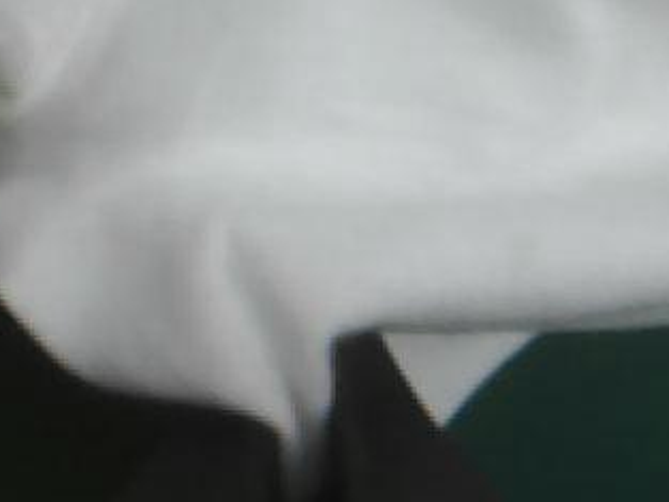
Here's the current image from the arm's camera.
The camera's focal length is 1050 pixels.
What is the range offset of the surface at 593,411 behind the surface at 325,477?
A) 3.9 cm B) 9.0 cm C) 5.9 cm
C) 5.9 cm
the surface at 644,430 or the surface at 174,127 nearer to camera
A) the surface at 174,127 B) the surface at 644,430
A) the surface at 174,127
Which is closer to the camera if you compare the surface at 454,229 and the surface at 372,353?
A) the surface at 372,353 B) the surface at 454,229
A) the surface at 372,353
